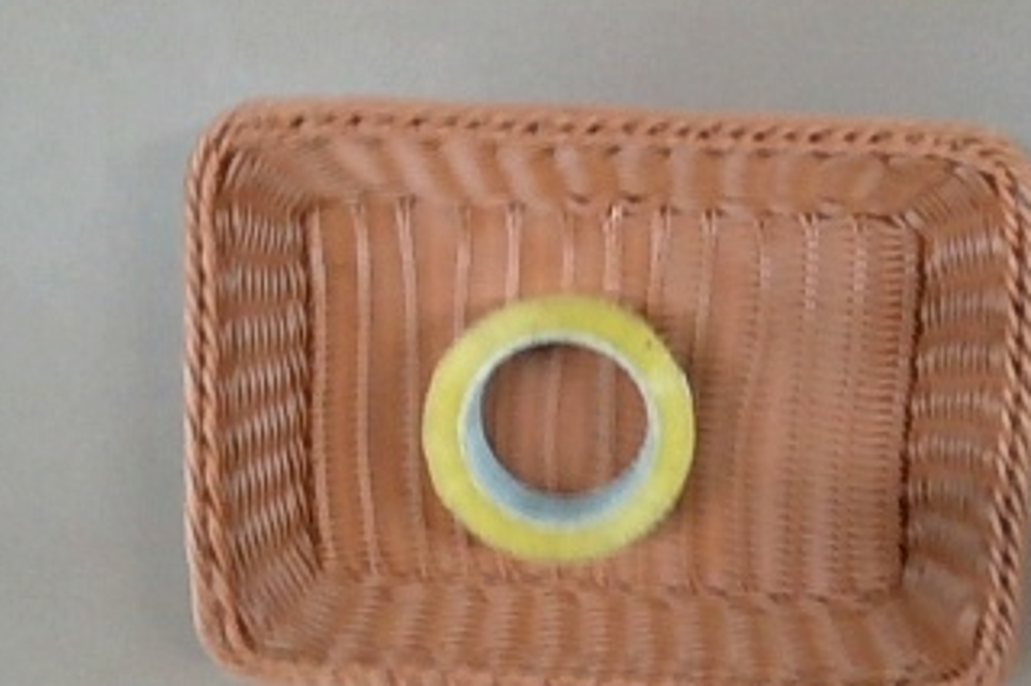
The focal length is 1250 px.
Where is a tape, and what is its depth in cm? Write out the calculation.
Pixel: (536, 526)
Edge pixels: (423, 428), (694, 428)
Apparent size = 694 - 423 = 271 px
Actual size ≈ 11.4 cm
Depth = focal length · actual size / apparent size = 1250 · 11.4 / 271 = 52.6 cm
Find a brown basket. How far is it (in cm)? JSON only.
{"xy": [836, 272], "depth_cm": 55.5}
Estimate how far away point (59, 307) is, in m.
0.573
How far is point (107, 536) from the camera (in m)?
0.585
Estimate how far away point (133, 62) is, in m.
0.559
